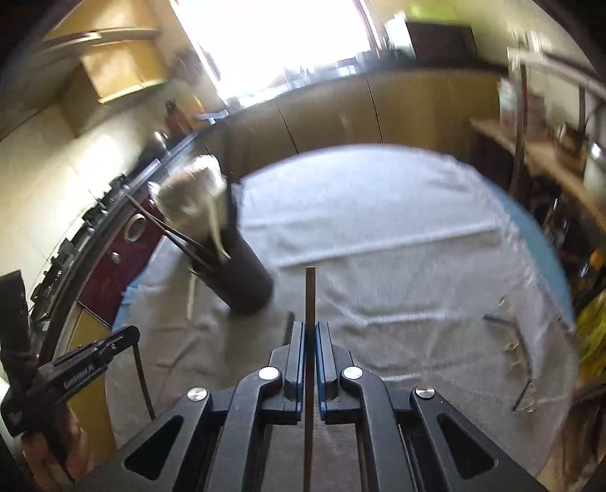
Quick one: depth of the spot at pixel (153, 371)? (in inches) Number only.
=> 11.9
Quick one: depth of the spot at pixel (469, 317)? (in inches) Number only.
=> 8.2
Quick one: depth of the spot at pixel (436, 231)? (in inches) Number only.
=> 11.7
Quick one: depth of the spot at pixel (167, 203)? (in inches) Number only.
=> 16.0
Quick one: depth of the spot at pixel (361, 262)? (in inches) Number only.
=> 12.2
